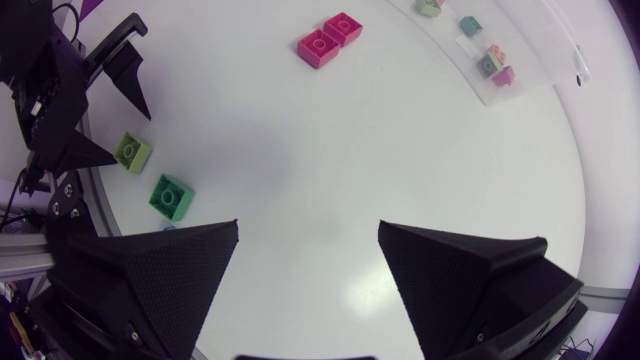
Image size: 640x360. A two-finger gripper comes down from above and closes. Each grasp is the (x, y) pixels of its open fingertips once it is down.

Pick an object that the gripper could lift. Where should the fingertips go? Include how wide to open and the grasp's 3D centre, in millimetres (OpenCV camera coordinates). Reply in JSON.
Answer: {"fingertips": [[149, 181], [202, 222]], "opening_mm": 71, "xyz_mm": [-129, 31, 185]}

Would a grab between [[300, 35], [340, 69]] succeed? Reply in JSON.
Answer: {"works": true}

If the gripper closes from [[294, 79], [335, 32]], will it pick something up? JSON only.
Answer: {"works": false, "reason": "blocked"}

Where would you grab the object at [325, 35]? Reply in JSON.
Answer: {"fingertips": [[301, 30], [333, 79]]}

